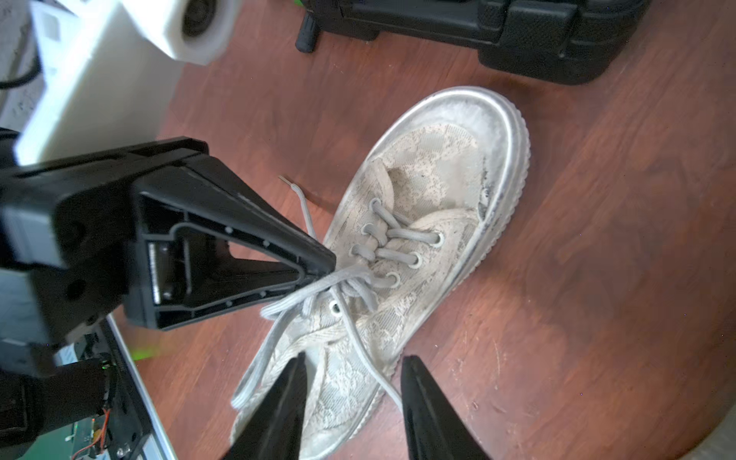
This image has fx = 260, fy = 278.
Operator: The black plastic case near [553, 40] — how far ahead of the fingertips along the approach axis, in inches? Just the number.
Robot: 3.7
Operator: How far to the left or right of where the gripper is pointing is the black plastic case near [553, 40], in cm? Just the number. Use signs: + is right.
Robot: 9.9
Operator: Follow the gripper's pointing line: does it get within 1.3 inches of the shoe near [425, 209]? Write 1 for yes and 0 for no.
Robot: 0
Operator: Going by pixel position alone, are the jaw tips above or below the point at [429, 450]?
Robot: above
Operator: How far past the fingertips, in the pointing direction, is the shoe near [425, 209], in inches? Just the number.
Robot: 3.1
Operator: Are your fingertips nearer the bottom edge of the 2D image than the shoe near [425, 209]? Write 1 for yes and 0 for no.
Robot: 1
